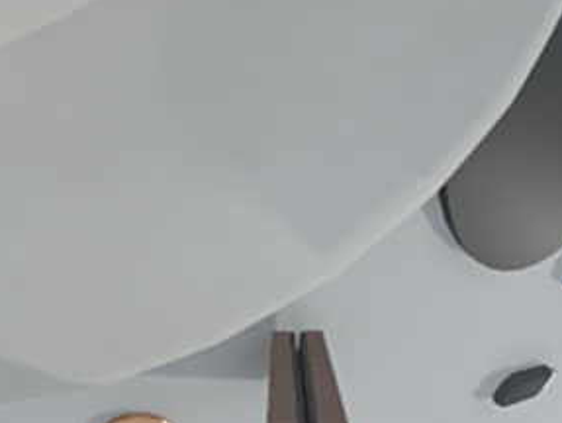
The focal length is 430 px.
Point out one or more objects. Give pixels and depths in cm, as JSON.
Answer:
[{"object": "plug", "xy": [523, 384], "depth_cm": 16.0}, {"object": "coaster", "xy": [555, 130], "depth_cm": 9.9}]

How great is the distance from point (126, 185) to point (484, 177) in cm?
8.0

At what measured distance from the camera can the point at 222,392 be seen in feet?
0.34

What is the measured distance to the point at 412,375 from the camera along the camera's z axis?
0.13 metres

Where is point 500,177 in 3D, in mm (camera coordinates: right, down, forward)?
(55, -8, 97)

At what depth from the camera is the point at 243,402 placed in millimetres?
107

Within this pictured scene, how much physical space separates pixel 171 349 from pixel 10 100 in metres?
0.04

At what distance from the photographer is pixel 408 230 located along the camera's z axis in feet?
0.32

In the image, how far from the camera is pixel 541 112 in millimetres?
94

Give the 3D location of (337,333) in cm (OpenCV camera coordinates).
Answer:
(1.5, 3.1, 10.7)

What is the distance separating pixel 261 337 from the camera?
0.10 meters

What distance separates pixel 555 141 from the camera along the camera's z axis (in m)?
0.10

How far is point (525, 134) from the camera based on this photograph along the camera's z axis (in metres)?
0.09
